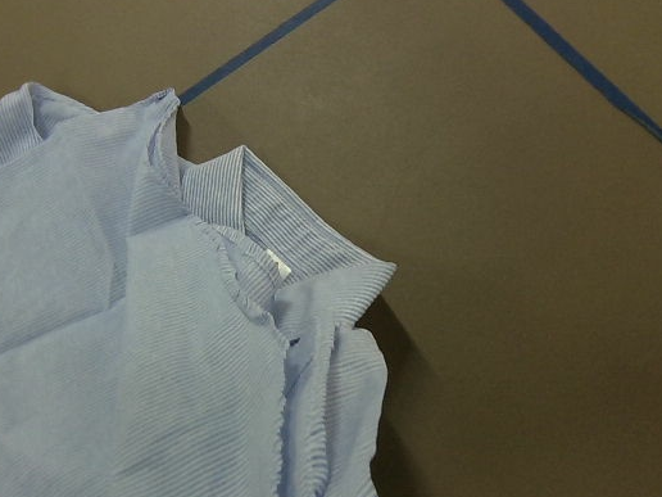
The camera sees the point at (116, 330) at a depth of 36 centimeters.
Along the camera's viewing axis, the collar at (285, 239) is 37 centimeters out.
The extra depth of the point at (421, 30) over the point at (571, 260) is 7 centimeters.
The straight-line distance between the collar at (285, 239) and the point at (220, 89) is 13 centimeters.
The vector from the point at (308, 125) to the point at (116, 330) has a length of 18 centimeters.
The photo places the point at (308, 125) at a depth of 40 centimeters.
The point at (331, 64) has a depth from the camera of 42 centimeters.
